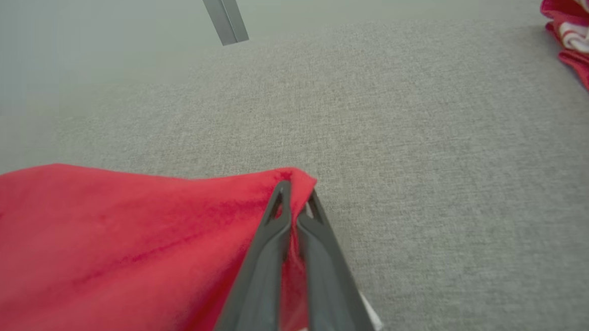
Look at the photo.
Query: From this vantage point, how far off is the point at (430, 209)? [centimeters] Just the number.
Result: 12.7
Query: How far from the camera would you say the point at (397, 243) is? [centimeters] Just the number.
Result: 12.1
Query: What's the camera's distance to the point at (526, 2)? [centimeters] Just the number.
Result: 23.3
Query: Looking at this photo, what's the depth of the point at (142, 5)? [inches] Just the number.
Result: 21.7
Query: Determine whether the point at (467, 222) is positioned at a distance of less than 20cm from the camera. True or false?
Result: True.
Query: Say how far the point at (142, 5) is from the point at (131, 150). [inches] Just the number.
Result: 21.4
